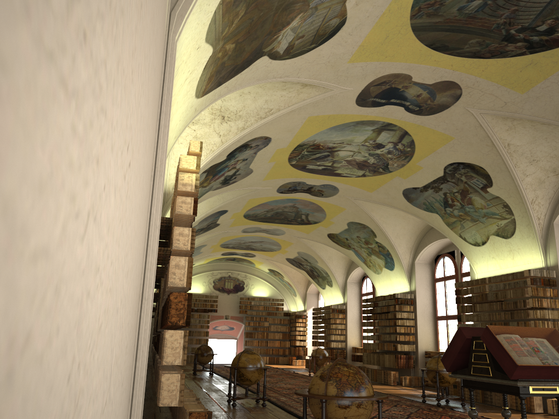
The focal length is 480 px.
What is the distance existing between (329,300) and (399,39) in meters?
23.5

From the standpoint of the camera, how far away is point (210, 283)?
1448 inches

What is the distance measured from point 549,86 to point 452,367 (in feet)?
21.3

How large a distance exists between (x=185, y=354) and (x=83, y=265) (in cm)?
675

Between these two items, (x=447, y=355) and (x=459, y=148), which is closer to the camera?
(x=447, y=355)

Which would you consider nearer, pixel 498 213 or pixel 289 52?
pixel 289 52

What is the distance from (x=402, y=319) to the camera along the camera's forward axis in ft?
72.1

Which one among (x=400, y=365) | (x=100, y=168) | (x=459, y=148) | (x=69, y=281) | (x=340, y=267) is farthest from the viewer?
(x=340, y=267)

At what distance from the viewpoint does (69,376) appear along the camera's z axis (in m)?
0.67

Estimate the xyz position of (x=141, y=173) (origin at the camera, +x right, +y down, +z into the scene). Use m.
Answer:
(-0.63, -0.21, 2.21)

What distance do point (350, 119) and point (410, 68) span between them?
8.79 ft

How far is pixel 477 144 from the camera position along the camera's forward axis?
519 inches

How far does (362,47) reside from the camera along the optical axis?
9393 mm

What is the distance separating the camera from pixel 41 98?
1.29 ft

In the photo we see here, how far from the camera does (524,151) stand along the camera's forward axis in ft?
42.5

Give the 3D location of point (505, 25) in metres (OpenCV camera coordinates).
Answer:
(4.21, -3.62, 9.02)

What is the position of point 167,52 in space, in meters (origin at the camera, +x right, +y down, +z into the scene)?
(-0.96, -1.44, 4.18)

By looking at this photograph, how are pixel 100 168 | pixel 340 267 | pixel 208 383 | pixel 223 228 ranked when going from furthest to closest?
pixel 340 267 > pixel 223 228 > pixel 208 383 > pixel 100 168

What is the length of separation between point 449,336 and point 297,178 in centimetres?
930

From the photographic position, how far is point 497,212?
15.1 m

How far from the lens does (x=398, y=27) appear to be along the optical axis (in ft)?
29.3

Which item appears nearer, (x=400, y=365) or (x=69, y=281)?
(x=69, y=281)

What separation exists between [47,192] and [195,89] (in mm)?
6417
